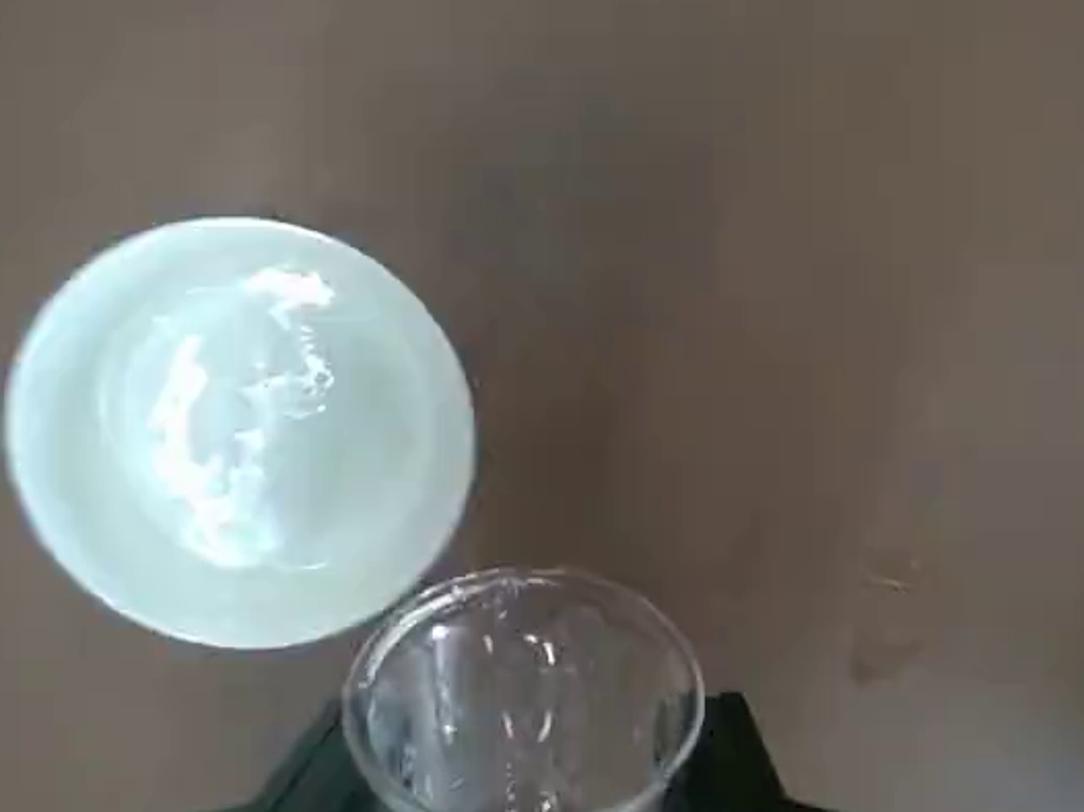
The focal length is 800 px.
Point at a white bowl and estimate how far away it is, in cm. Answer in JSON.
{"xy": [240, 431], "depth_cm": 24.9}
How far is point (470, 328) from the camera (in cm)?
27.2
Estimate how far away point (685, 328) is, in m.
0.29
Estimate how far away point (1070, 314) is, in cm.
32.9
